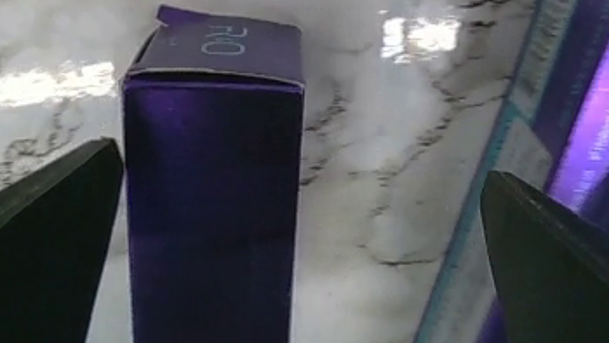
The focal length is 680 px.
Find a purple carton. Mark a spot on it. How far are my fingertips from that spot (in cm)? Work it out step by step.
Where the fingertips would meet: pixel (295, 188), depth: about 14.9 cm
Purple carton: pixel (213, 89), depth: about 14.3 cm
Forward = object depth - fingertip depth = 14.3 - 14.9 = -0.6 cm
Right of the fingertips: about -1.7 cm
Down from the fingertips: about -2.1 cm
Straight-line distance = sqrt(forward^2 + right^2 + down^2) = sqrt((-0.6)^2 + (-1.7)^2 + (-2.1)^2) = 2.8 cm
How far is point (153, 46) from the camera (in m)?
0.161
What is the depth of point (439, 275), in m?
0.232
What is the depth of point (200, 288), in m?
0.161
